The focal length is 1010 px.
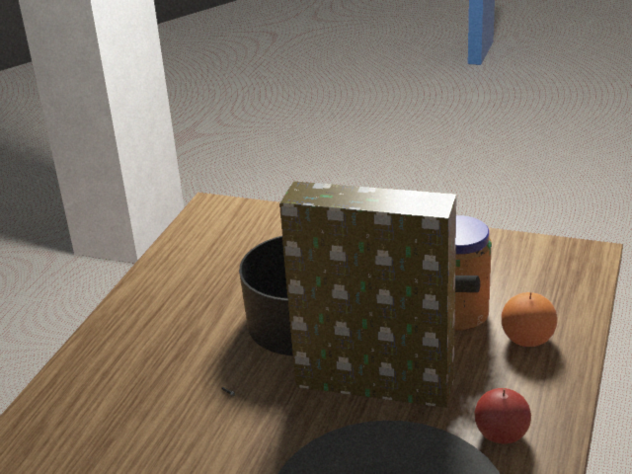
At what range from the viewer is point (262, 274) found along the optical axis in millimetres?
1465

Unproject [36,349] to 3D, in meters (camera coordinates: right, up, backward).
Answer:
(-0.701, -0.281, -2.523)

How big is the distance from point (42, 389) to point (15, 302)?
1432 mm

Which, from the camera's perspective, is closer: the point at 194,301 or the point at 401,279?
the point at 401,279

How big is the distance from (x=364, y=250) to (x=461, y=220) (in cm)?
25.1

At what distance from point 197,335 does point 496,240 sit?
50.1 cm

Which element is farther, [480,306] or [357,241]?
[480,306]

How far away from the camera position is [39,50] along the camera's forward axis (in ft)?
8.40

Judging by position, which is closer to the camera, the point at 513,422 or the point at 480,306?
the point at 513,422

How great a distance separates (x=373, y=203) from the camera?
1157 mm

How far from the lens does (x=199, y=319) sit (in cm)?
145.8

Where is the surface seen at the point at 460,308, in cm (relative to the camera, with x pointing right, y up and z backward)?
(19.7, -9.7, -137.3)

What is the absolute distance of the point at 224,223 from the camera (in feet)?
5.54

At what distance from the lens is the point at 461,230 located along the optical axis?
135.6 centimetres

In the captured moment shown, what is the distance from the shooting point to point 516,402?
46.45 inches

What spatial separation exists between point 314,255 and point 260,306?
0.603ft

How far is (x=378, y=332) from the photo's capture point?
1231 mm
